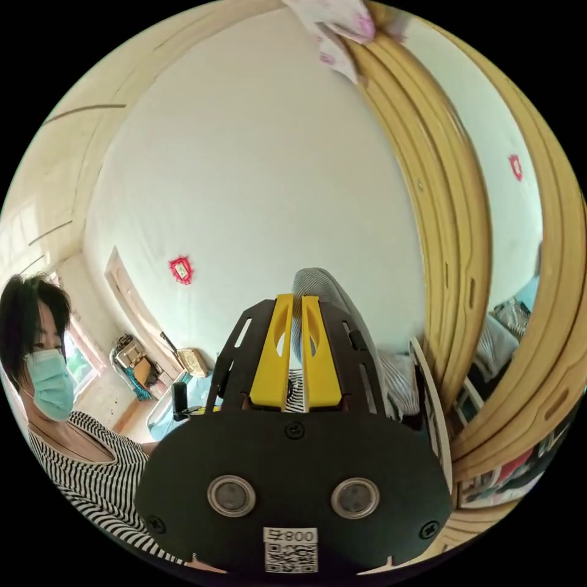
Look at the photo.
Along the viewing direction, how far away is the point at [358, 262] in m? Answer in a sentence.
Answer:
The estimated depth of the point at [358, 262] from the camera is 0.911 m.
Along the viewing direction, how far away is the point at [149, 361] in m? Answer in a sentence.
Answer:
The estimated depth of the point at [149, 361] from the camera is 2.645 m.
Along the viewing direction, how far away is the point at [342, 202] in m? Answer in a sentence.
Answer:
The estimated depth of the point at [342, 202] from the camera is 0.775 m.
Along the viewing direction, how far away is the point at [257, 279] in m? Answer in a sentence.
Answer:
The estimated depth of the point at [257, 279] from the camera is 1.120 m.
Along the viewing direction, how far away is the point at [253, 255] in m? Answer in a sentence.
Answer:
The estimated depth of the point at [253, 255] from the camera is 1.043 m.
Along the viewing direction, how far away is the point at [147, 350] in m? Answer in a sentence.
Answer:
The estimated depth of the point at [147, 350] from the camera is 2.479 m.
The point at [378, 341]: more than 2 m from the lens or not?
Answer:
No.
